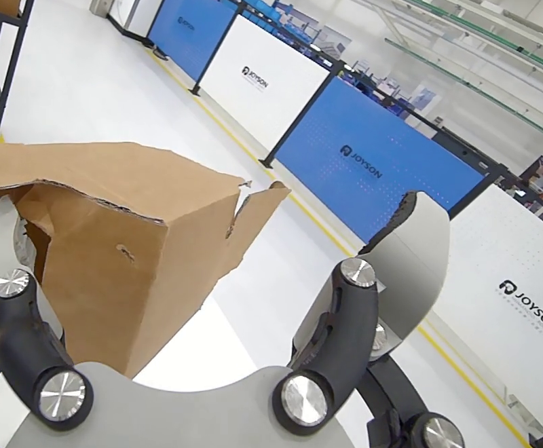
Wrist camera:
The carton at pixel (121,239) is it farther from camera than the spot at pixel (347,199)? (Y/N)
N

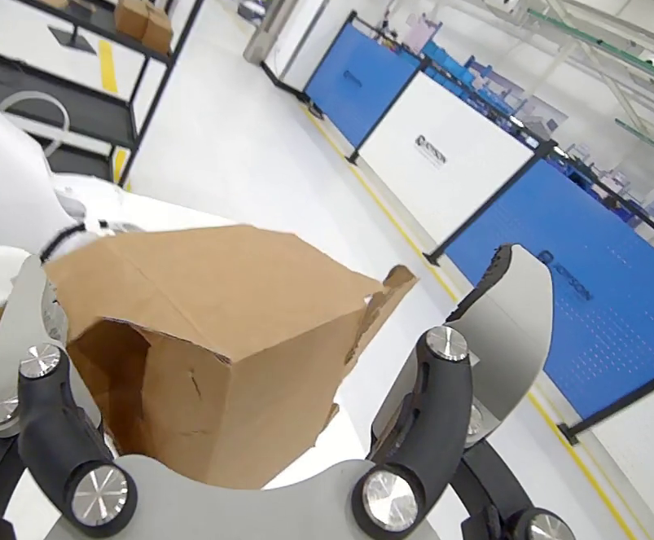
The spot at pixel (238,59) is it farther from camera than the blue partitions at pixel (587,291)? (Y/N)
Y

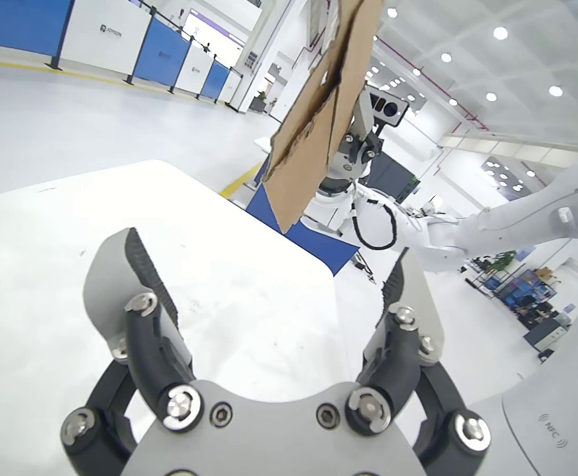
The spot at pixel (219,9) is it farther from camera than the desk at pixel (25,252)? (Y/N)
Y

